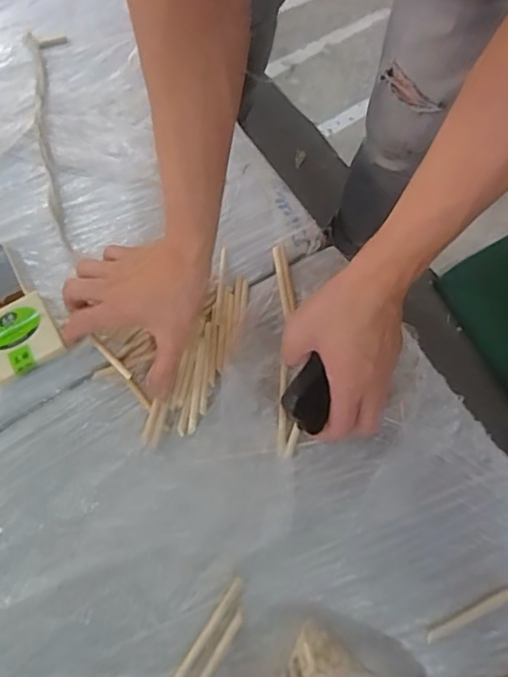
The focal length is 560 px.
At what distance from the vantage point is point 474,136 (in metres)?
0.366

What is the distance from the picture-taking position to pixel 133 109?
64.2 cm

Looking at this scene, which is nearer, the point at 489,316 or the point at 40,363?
the point at 40,363

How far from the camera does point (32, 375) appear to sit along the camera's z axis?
54.0 cm

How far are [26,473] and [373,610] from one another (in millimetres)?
308

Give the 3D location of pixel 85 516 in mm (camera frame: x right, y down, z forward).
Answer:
(-144, 146, 496)

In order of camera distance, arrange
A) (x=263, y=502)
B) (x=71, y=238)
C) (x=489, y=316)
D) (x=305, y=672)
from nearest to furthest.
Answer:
(x=305, y=672) < (x=263, y=502) < (x=71, y=238) < (x=489, y=316)

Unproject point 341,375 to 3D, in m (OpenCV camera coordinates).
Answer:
(0.068, 0.026, 0.457)

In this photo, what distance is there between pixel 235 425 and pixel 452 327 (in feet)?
2.423

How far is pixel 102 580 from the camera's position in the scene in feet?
1.588

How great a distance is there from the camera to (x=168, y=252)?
436mm

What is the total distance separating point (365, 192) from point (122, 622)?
61.7 centimetres

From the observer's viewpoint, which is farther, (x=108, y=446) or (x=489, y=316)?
(x=489, y=316)

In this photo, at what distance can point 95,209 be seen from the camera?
60.1 cm

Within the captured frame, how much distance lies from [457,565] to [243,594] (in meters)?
0.175

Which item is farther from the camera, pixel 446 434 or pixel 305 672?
pixel 446 434

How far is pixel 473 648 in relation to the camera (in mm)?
479

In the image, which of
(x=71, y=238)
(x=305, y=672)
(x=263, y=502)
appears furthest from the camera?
(x=71, y=238)

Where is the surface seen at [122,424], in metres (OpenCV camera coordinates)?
(-0.120, 0.075, 0.525)

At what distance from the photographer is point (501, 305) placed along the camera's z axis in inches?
45.17

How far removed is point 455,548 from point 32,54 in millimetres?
736

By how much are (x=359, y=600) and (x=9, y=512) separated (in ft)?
0.975

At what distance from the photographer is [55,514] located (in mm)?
496
